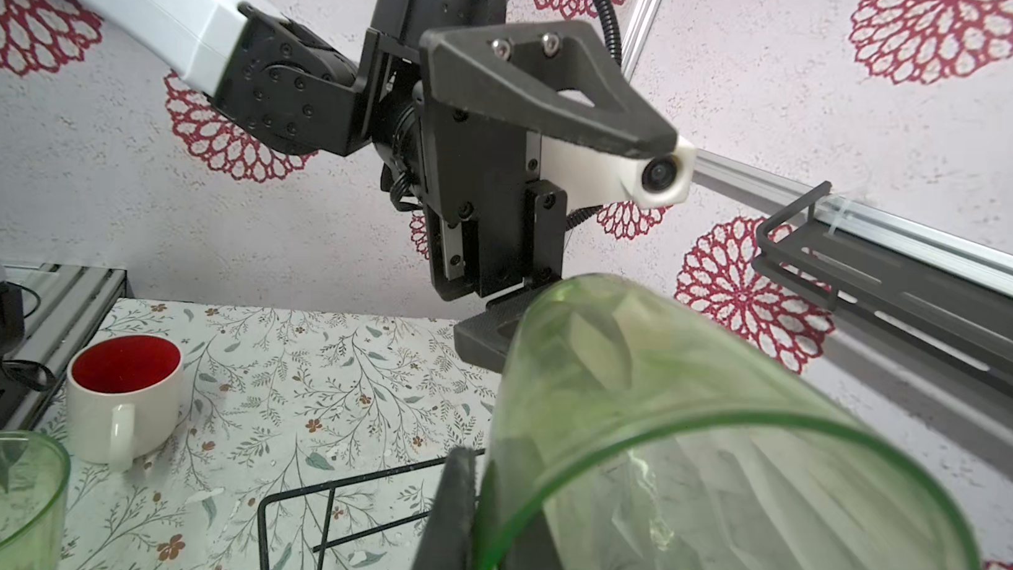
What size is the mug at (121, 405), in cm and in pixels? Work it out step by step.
Real size ≈ 12.7 cm
Edges: (116, 471), (128, 334)
Size in the image = √((128 − 116)² + (471 − 334)²) = 138 px
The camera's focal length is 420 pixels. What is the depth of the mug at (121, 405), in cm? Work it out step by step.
Distance = focal length × real size / size in the image = 420 × 12.7 / 138 = 38.7 cm
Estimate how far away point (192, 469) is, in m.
0.40
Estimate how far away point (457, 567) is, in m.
0.06
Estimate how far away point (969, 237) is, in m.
0.39
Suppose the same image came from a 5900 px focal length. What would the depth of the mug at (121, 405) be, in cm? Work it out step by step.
Distance = focal length × real size / size in the image = 5900 × 12.7 / 138 = 543.0 cm
